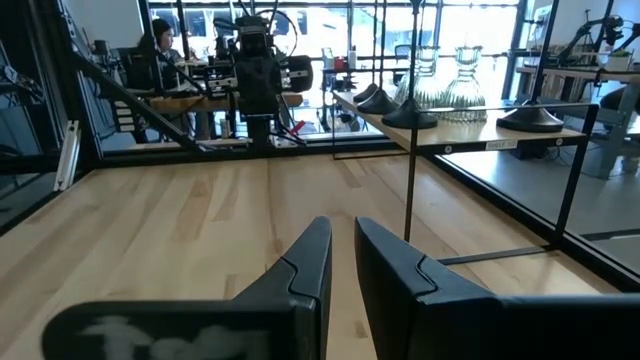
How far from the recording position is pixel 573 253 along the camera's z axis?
0.379m

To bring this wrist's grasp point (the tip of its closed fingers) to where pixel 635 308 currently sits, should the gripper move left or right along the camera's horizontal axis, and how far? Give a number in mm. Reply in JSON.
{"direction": "right", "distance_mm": 25}

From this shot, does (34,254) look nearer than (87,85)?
Yes

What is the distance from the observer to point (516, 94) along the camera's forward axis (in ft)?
12.163

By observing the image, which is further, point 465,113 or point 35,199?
point 35,199

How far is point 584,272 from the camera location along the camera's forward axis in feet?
1.172

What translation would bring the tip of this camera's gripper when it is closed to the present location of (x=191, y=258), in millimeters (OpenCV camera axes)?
(-166, 80, 288)

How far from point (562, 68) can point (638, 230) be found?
188.3 centimetres

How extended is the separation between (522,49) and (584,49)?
0.621 m

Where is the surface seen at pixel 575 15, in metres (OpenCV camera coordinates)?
(2.744, -1.732, 3.429)

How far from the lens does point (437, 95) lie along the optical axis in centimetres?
46.2

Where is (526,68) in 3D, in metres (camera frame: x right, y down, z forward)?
(2.308, -1.214, 3.568)

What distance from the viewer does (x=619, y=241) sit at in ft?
6.182

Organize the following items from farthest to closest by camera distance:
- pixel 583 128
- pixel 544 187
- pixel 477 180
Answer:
1. pixel 544 187
2. pixel 477 180
3. pixel 583 128

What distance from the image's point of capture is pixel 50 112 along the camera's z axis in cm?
64.9

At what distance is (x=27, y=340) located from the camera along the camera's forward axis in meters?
0.286

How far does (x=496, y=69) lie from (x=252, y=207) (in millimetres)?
4394

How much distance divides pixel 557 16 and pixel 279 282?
4.653 meters

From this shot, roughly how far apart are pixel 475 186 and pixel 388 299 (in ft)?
1.780

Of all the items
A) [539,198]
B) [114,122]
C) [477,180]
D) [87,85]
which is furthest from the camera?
[539,198]

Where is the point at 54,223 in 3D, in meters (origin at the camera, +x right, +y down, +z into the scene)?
(-0.393, 0.068, 0.480)

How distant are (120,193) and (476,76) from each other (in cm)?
60.2

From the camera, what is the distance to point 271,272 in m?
0.067

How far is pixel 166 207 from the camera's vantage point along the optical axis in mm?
525

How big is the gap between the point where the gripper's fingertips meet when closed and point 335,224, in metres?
0.363

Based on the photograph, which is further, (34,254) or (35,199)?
(35,199)

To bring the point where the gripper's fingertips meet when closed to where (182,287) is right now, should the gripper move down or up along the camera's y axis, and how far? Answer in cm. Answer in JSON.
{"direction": "down", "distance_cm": 9.9}
